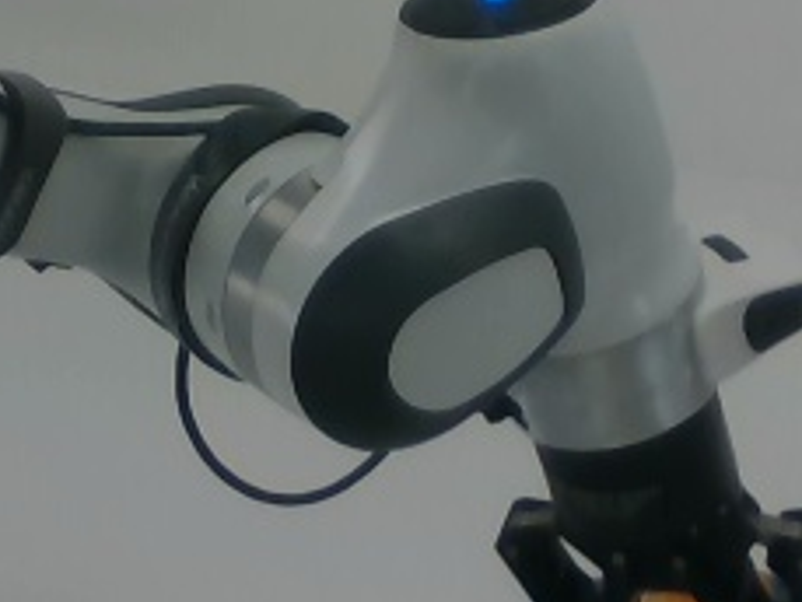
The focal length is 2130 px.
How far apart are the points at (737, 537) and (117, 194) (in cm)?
28.2
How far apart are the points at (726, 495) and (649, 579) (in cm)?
6.2
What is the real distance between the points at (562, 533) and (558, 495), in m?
0.047
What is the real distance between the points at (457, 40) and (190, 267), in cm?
12.5
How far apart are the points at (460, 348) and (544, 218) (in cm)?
5.2
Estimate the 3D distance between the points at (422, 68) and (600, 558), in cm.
26.2
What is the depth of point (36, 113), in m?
0.736
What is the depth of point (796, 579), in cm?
83.4
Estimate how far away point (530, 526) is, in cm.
88.7
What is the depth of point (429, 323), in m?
0.694
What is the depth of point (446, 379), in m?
0.706
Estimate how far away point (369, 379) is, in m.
0.696
